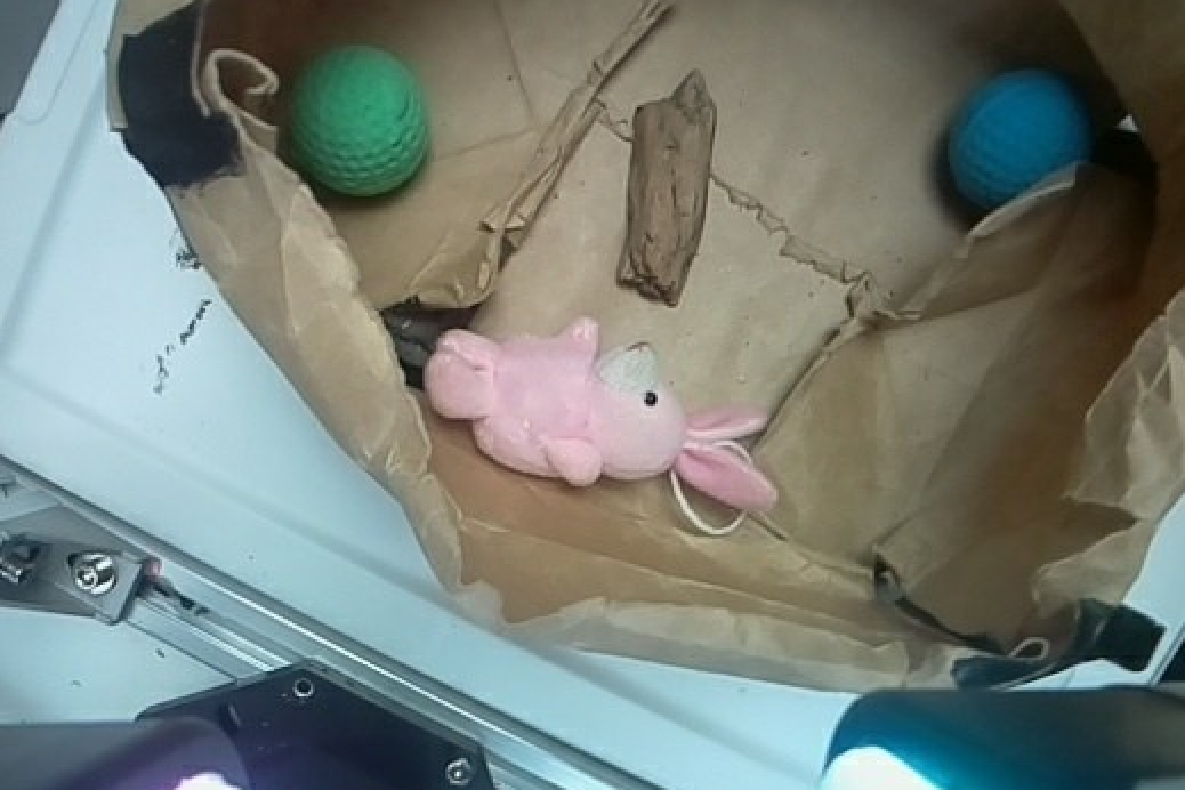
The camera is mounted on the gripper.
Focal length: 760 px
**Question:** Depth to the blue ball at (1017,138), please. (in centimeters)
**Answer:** 19.6 centimeters or so.

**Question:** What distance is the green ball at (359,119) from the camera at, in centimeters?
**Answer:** Close to 19.7 centimeters.

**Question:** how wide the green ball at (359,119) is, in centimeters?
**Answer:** That'd be about 3.8 centimeters.

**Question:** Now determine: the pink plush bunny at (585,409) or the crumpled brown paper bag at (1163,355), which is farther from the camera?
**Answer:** The pink plush bunny, by depth.

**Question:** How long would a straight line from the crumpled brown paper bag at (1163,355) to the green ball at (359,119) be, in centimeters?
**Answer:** Looks like 19.6 centimeters.

